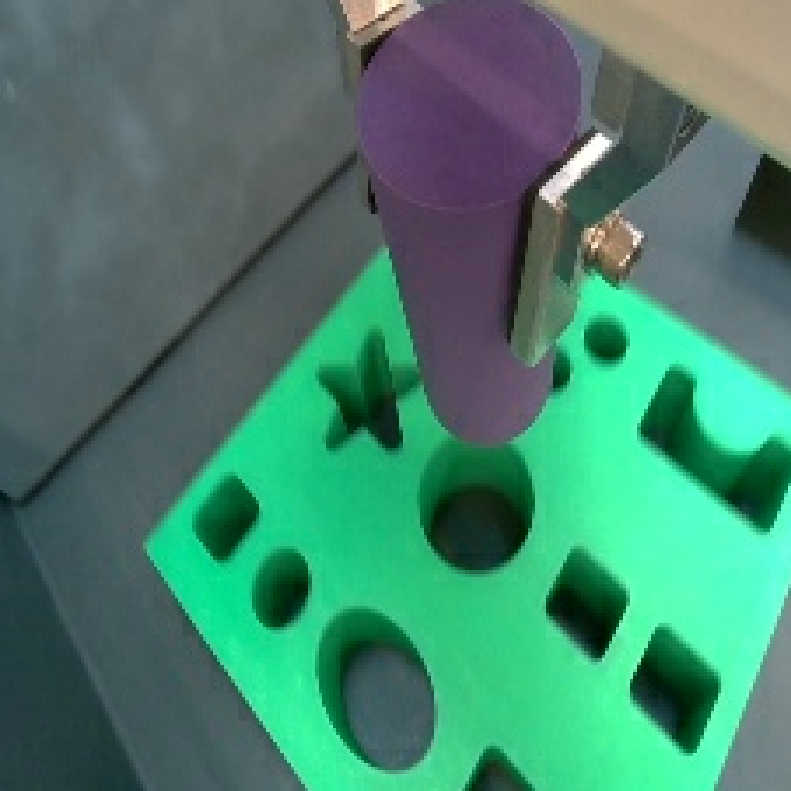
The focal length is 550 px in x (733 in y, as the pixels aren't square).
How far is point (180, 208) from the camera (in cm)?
36.0
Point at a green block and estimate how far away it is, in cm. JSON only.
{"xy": [663, 505], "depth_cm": 23.9}
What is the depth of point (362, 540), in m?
0.245
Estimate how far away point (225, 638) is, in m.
0.233
